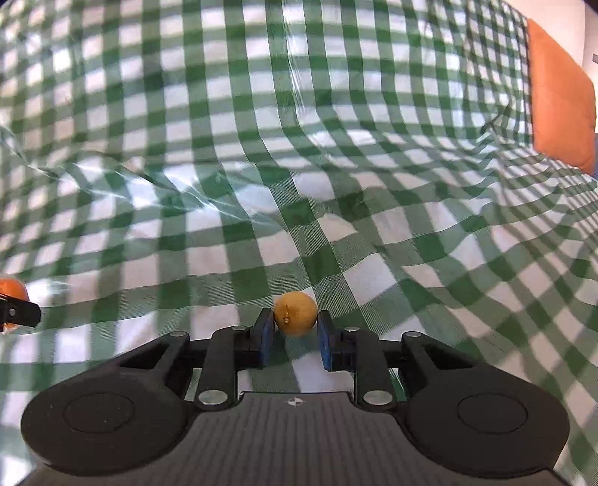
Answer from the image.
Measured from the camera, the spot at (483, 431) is 0.04 m away.
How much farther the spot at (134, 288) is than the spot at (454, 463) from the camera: 0.16 m.
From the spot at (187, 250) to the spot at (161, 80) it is 0.26 m.
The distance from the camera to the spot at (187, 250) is 0.22 m.
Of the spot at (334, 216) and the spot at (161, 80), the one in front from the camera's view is the spot at (334, 216).
